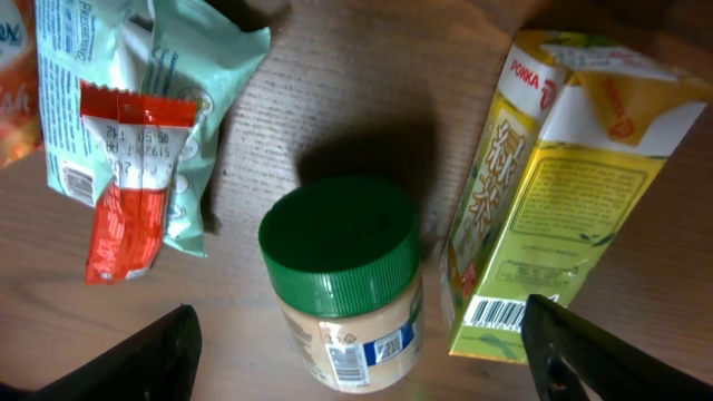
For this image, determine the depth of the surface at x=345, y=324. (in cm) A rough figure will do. about 14 centimetres
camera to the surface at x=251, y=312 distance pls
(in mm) about 245 millimetres
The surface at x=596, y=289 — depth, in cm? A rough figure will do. about 21 centimetres
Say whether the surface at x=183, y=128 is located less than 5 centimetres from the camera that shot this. nope
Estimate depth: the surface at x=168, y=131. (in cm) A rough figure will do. about 12 centimetres
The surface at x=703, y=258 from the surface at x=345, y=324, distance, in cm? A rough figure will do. about 20 centimetres
